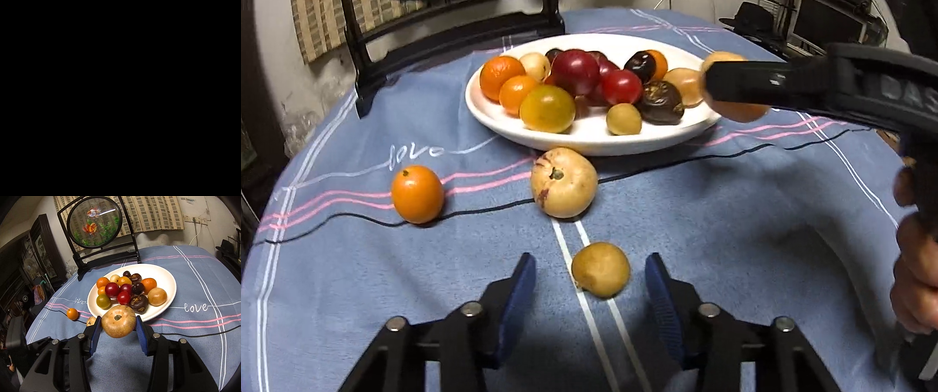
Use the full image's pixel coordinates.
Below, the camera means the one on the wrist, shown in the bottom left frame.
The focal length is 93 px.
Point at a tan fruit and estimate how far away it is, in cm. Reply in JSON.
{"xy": [118, 321], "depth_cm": 11.4}
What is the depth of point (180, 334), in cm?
13.6
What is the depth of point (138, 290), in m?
0.214
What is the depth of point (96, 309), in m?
0.242
